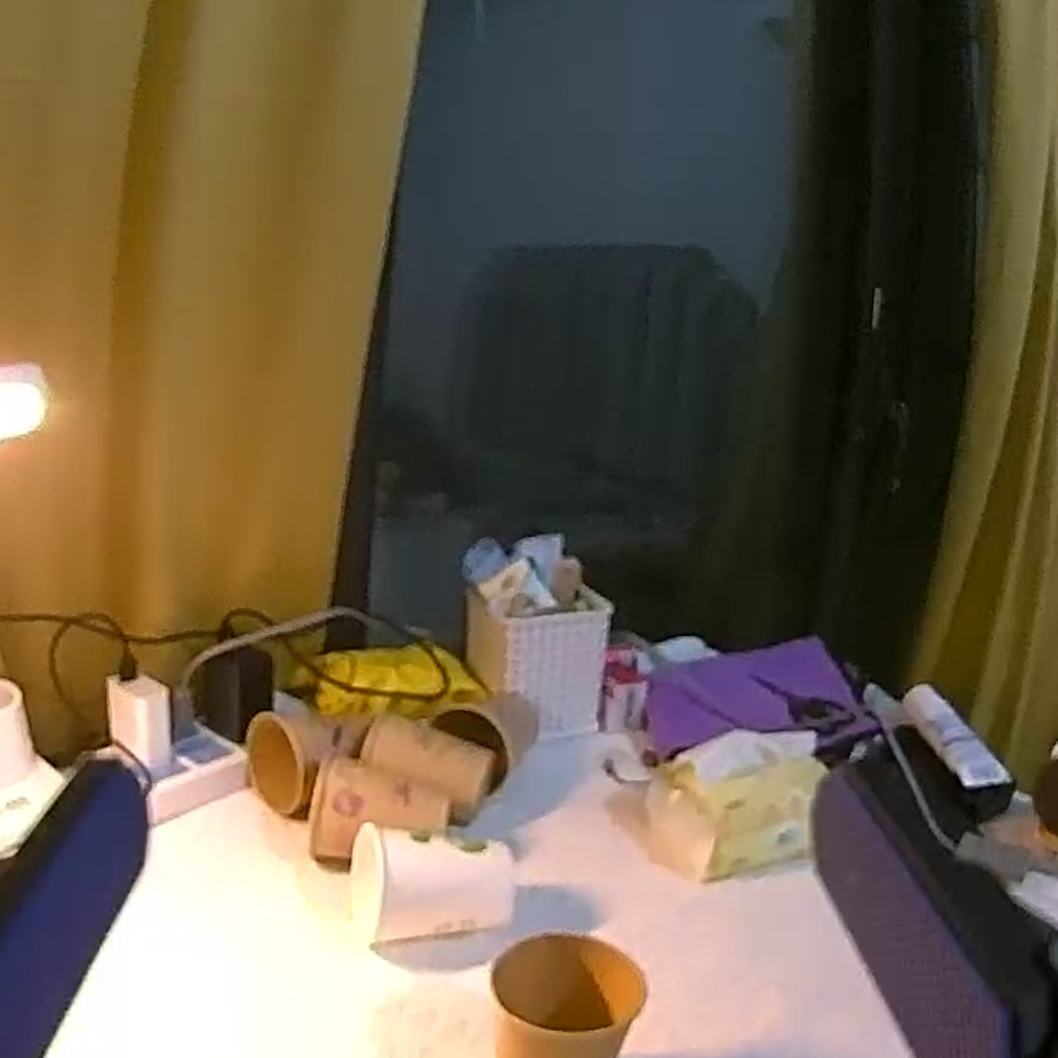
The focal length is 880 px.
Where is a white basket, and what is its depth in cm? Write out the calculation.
Location: (547, 658)
Edge pixels: (469, 663), (603, 663)
Span in pixels = 603 - 469 = 134 px
Real span ≈ 11.3 cm
Distance = focal length · real span / span in pixels = 880 · 11.3 / 134 = 74.2 cm
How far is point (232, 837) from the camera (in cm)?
55.9
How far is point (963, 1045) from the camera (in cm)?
7.0
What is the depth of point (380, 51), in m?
0.53
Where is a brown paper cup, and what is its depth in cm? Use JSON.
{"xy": [570, 996], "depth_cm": 37.9}
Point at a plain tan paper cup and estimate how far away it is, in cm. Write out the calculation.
Location: (410, 749)
Edge pixels: (374, 724), (487, 794)
Span in pixels = √((487 - 374)² + (794 - 724)²) = 133 px
Real span ≈ 9.2 cm
Distance = focal length · real span / span in pixels = 880 · 9.2 / 133 = 60.9 cm
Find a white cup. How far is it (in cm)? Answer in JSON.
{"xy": [419, 885], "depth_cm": 45.2}
